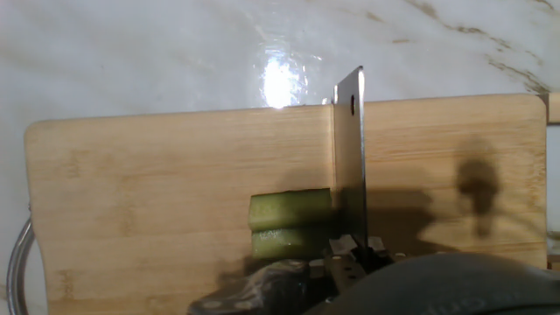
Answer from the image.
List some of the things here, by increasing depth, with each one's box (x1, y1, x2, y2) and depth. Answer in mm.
green cucumber piece: [248, 188, 336, 231], 245 mm
green cucumber piece: [252, 226, 333, 259], 246 mm
wooden cutting board: [25, 94, 546, 315], 257 mm

